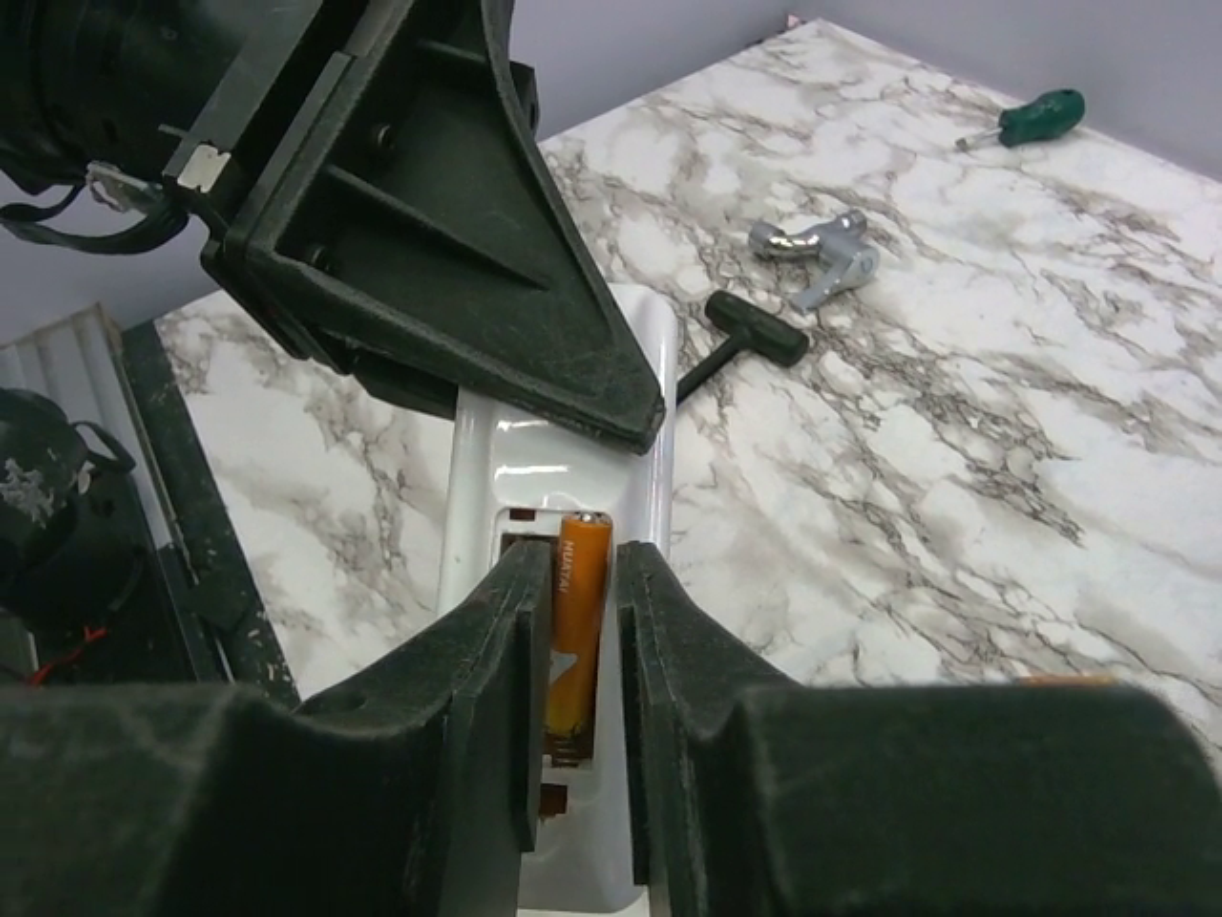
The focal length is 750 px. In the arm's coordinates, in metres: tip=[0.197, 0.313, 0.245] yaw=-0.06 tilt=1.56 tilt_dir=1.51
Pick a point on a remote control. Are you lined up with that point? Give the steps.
Remote control: at (526, 459)
Going straight down, the gripper lands at: (585, 561)
Offset right in the image: about -0.012 m
Offset up in the image: about 0.021 m
Image right, in the arm's axes = (cos(yaw), sin(yaw)) = (cos(-0.06), sin(-0.06)) = (0.998, -0.060)
Image up, in the arm's axes = (-sin(yaw), cos(yaw)) = (0.060, 0.998)
Move = offset right * image right + offset up * image up = -0.012 * (0.998, -0.060) + 0.021 * (0.060, 0.998) = (-0.011, 0.022) m
Target = tip + move = (0.197, 0.313) + (-0.011, 0.022) = (0.186, 0.335) m
Distance to move = sqrt((-0.011)^2 + 0.022^2) = 0.025 m
Lined up (within 0.02 m)? 0.025 >= 0.02, so no
